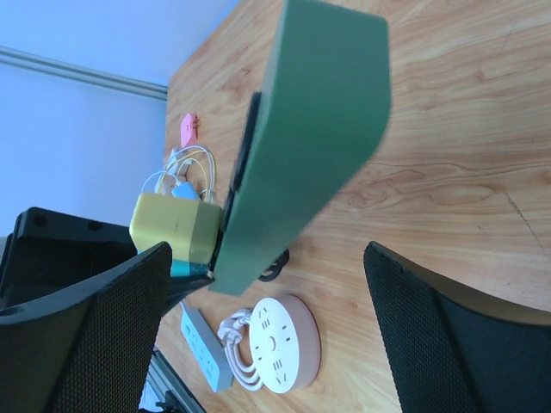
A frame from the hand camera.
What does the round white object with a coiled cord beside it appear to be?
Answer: It appears to be a round power strip.
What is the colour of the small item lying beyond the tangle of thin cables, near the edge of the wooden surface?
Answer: Pink
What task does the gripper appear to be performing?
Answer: Handling block-shaped objects
